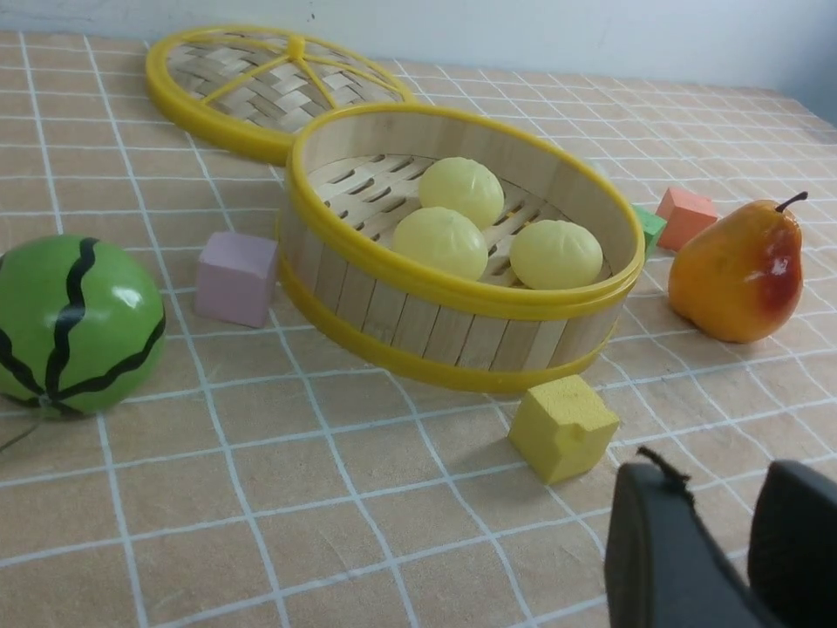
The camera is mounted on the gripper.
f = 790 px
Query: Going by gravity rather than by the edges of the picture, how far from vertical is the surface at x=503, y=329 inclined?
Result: 2°.
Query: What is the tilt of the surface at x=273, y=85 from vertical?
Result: 82°.
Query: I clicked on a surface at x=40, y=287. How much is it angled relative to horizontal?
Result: 28°.
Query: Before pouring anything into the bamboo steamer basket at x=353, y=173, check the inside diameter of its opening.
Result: 21.0 centimeters.
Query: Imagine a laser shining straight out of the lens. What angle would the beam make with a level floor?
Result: 36°.
